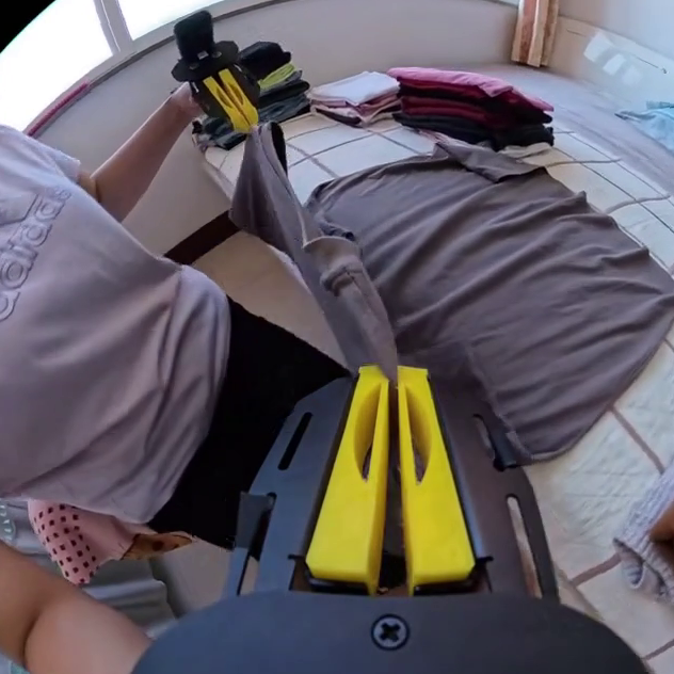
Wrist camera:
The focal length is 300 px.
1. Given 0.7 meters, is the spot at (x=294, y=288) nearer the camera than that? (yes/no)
No
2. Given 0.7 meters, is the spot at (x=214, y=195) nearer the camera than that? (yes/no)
No
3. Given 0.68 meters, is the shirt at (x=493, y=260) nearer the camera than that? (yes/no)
Yes
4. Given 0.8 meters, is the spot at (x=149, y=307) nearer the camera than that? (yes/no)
Yes
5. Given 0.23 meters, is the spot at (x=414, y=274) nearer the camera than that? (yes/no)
No
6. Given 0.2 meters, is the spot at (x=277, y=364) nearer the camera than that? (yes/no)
No
